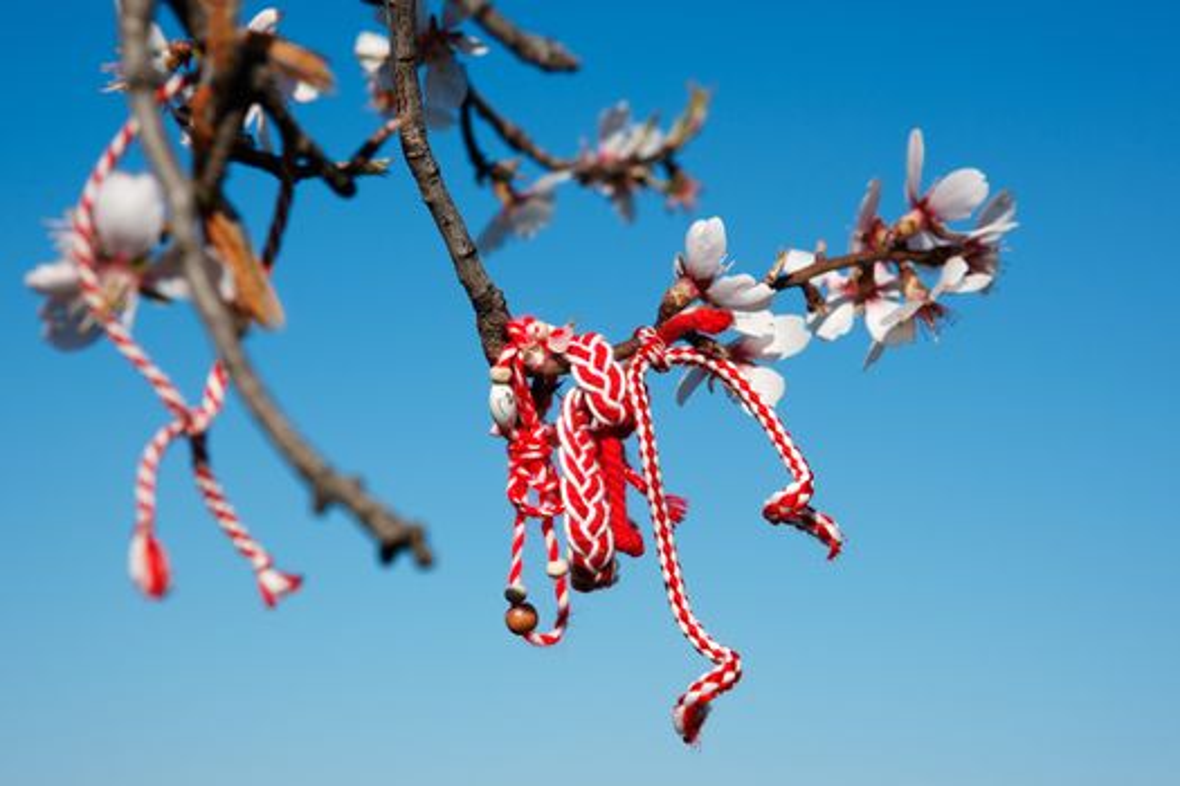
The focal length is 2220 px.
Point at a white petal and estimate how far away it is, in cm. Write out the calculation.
Position in the image: (129, 214)
Edge pixels: (126, 257), (133, 176)
Span in pixels = √((133 - 126)² + (257 - 176)²) = 81 px
True span ≈ 1.6 cm
Depth = focal length × true span / span in pixels = 2220 × 1.6 / 81 = 43.9 cm
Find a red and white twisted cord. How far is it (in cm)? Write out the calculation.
Position in the image: (169, 396)
Edge pixels: (97, 162), (268, 602)
Span in pixels = √((268 - 97)² + (602 - 162)²) = 472 px
True span ≈ 9.3 cm
Depth = focal length × true span / span in pixels = 2220 × 9.3 / 472 = 43.7 cm
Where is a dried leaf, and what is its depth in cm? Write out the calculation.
Position in the image: (243, 270)
Edge pixels: (214, 214), (275, 326)
Span in pixels = √((275 - 214)² + (326 - 214)²) = 128 px
True span ≈ 2.5 cm
Depth = focal length × true span / span in pixels = 2220 × 2.5 / 128 = 43.4 cm
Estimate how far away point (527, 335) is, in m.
0.577
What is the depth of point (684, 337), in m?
0.603
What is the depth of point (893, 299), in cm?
60.0
